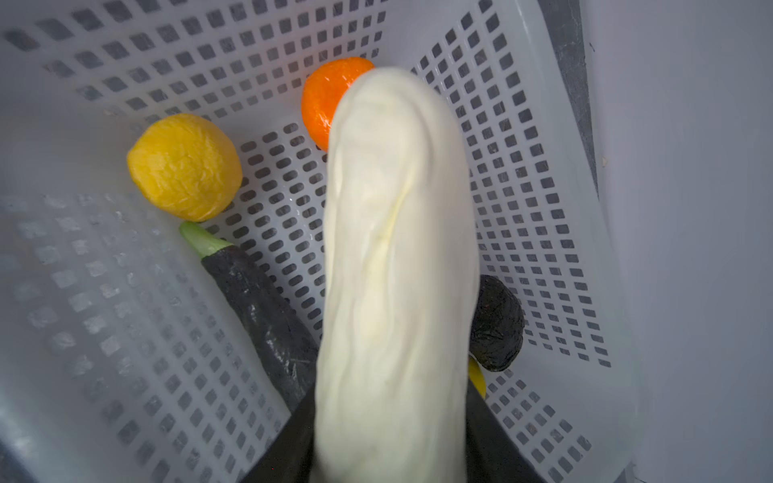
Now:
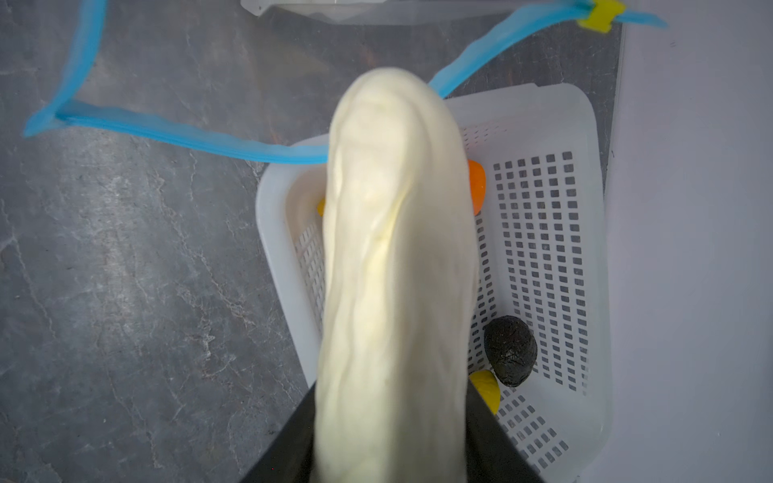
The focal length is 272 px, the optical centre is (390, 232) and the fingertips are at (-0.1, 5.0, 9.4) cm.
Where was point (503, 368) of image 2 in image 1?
[477, 348]
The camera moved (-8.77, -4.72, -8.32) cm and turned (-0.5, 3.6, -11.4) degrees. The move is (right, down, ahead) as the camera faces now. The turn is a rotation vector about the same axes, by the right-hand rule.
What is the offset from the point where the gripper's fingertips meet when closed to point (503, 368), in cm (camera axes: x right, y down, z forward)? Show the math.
In image 1: (477, 348)
Lens distortion: small
With the camera's turn undone = (477, 348) rotated by (0.5, -3.6, 11.4) degrees = (435, 356)
Shift in x = 435 - 503 = -68 px
Pixels from centre = 435 - 390 = 45 px
Depth = (focal length * move right - pixels from centre * move ahead) / shift = (272 * (-8.77) - 45 * (-8.32)) / (-68) = (-2385.44 - (-374.4)) / (-68) = -2011.04 / (-68) = 29.6 cm
Right of the camera ~ 12.3 cm
Down from the camera ~ 13.9 cm
Offset = (right, down, depth) - fingertips = (12.3, 13.9, 29.6) - (-0.1, 5.0, 9.4) = (12.4, 8.9, 20.2) cm
Between the fingers? no
